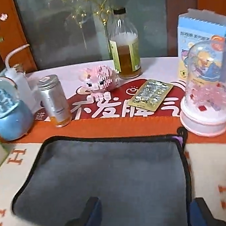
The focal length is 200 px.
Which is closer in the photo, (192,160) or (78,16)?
(192,160)

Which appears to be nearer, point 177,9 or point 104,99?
point 104,99

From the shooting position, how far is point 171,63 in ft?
1.957

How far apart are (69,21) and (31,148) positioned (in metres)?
0.468

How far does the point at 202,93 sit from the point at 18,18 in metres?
0.672

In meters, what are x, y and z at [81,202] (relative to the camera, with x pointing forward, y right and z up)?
(0.297, -0.054, -0.138)

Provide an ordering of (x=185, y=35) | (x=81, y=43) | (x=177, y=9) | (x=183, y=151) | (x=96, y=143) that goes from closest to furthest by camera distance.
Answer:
(x=183, y=151) → (x=96, y=143) → (x=185, y=35) → (x=177, y=9) → (x=81, y=43)

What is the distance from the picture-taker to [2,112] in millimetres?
433

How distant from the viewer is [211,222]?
0.249 feet

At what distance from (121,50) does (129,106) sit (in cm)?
15.0

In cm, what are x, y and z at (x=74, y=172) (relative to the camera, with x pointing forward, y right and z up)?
(34.7, -7.2, -10.3)

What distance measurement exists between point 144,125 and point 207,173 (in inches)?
6.38

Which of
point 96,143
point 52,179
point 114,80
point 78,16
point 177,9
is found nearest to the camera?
point 52,179

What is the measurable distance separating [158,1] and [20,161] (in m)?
0.597

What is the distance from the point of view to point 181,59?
48.7cm

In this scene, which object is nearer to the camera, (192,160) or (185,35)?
(192,160)

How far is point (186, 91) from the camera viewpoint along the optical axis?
1.178 feet

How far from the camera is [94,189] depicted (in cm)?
31.3

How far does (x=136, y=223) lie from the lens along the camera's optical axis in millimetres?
250

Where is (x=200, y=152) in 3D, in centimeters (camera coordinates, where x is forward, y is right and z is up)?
(33.4, 15.5, -6.9)

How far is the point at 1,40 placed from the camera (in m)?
0.726

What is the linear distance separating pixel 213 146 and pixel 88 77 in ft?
1.033

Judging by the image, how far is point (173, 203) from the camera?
26.0 cm
